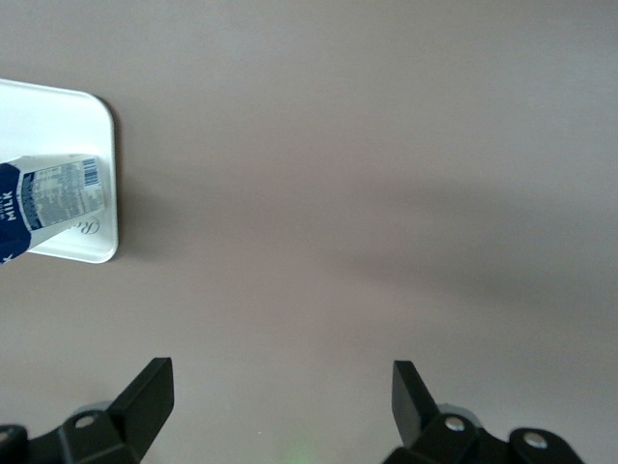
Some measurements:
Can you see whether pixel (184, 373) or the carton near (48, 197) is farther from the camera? Pixel (184, 373)
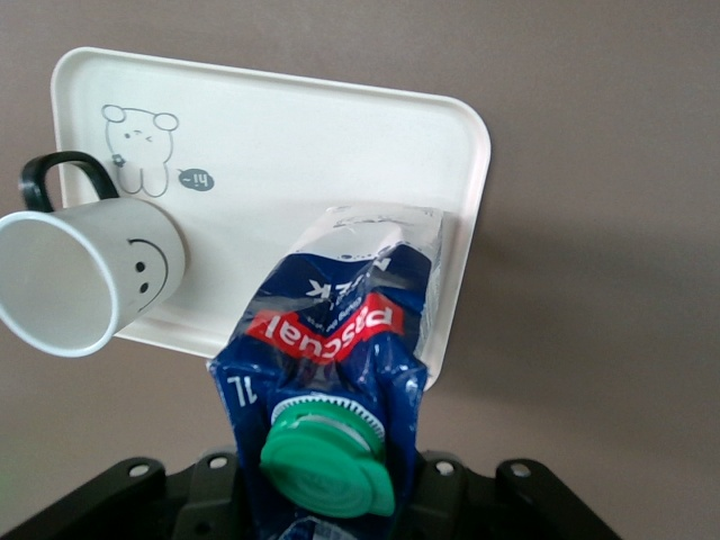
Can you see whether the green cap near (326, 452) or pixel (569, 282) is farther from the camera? Pixel (569, 282)
